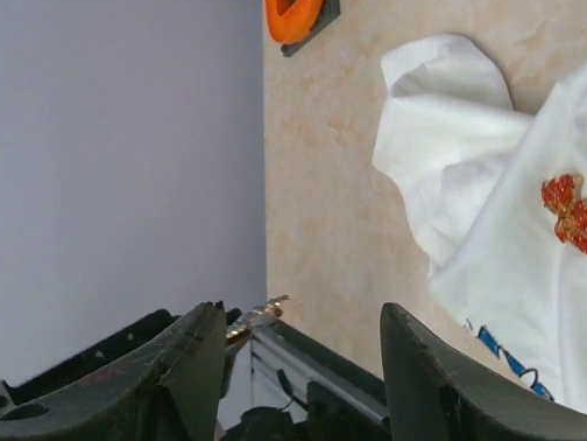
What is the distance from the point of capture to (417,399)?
0.312 ft

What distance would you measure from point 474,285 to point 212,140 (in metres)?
0.538

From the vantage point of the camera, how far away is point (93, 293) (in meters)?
0.724

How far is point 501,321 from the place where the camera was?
32.5 centimetres

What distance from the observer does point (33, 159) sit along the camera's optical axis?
26.73 inches

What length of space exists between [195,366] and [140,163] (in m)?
0.670

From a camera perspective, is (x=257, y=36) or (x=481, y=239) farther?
(x=257, y=36)

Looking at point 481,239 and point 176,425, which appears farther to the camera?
point 481,239

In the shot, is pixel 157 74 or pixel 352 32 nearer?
pixel 352 32

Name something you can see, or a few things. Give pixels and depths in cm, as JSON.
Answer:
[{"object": "orange-red beaded ornament", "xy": [574, 211], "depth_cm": 25.8}]

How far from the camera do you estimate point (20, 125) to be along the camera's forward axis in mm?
669

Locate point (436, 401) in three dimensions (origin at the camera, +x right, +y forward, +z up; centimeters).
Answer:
(2.3, 8.1, -3.0)

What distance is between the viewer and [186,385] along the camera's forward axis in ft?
0.332

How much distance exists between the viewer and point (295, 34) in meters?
0.603

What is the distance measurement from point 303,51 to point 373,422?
443 millimetres

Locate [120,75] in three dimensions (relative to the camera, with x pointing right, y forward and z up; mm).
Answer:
(-240, 717, 202)

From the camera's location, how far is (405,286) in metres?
0.474

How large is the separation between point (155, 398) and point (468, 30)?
0.389 metres
